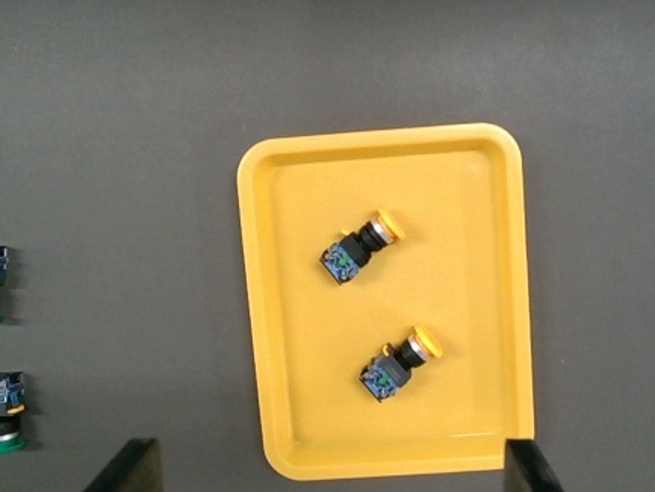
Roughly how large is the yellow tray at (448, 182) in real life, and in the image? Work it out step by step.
True span ≈ 32.9 cm
Edge pixels: (376, 132), (401, 472)
Span in pixels = √((401 − 376)² + (472 − 132)²) = 341 px
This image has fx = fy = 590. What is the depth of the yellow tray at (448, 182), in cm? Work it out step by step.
Depth = focal length × true span ÷ span in pixels = 590 × 32.9 ÷ 341 = 56.9 cm
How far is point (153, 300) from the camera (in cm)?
59.6
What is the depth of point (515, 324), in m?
0.563
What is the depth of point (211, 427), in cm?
60.9
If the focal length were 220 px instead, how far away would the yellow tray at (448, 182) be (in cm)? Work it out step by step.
Depth = focal length × true span ÷ span in pixels = 220 × 32.9 ÷ 341 = 21.2 cm
